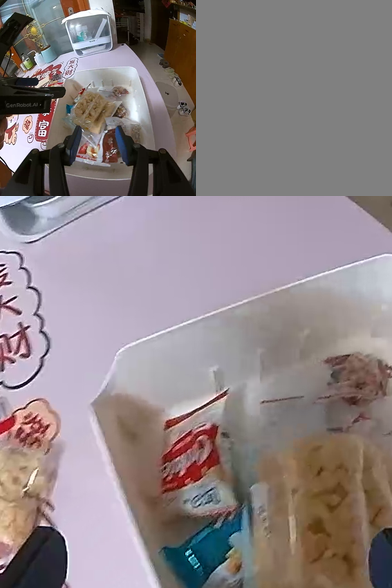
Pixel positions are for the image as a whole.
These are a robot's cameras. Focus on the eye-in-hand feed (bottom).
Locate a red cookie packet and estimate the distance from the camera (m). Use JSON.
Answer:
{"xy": [192, 462], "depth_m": 0.263}

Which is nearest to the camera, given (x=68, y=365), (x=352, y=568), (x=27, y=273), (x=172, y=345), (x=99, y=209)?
(x=352, y=568)

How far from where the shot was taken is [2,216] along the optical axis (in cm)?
41.1

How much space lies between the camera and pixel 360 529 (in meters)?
0.188

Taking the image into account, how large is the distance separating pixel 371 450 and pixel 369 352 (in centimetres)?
14.2

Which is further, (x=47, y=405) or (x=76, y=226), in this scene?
(x=76, y=226)

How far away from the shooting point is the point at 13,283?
0.433 meters

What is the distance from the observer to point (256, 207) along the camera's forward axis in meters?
0.450

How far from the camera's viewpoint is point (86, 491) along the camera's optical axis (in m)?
0.303

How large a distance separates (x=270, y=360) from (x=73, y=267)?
0.243 meters

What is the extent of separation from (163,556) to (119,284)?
27.6cm

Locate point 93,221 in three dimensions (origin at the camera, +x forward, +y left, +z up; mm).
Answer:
(471, 123, 205)

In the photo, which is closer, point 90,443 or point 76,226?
point 90,443

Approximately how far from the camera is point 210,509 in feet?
0.806

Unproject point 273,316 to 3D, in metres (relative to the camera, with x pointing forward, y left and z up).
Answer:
(0.281, -0.052, 0.051)

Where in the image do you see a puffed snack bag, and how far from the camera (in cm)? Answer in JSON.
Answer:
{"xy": [6, 494], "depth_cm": 28.1}

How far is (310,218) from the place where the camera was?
1.420 feet

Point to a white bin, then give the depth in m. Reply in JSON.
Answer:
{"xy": [258, 311], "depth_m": 0.271}

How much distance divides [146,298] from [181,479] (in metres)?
0.194

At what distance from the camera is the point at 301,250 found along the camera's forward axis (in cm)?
40.5
